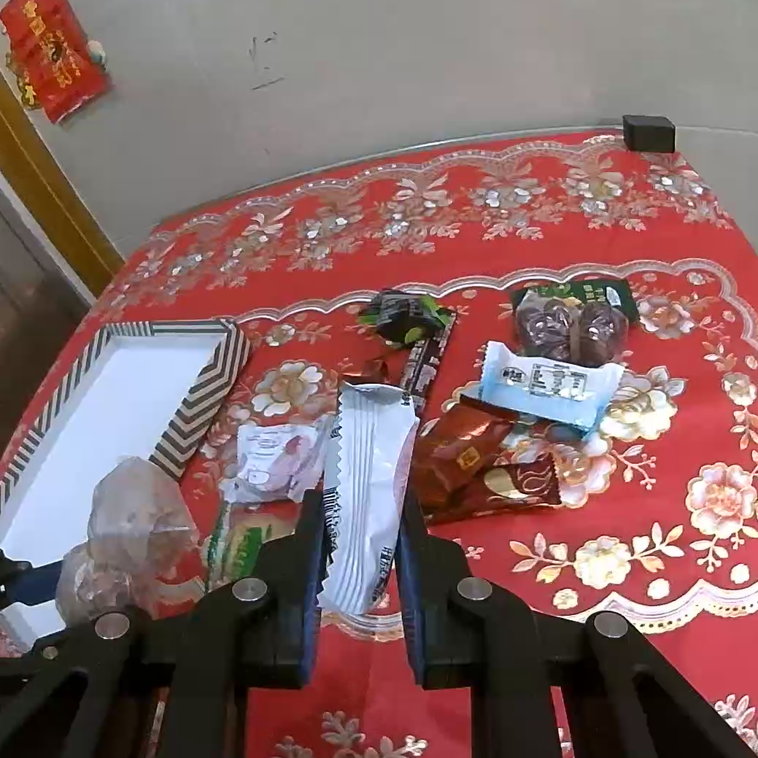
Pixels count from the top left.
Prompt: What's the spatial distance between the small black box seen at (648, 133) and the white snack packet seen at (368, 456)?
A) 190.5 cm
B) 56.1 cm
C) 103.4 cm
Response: B) 56.1 cm

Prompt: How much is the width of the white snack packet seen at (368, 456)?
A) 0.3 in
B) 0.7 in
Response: B) 0.7 in

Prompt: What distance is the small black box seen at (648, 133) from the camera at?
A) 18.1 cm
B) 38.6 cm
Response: B) 38.6 cm

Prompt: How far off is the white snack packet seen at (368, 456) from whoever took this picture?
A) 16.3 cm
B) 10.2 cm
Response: B) 10.2 cm

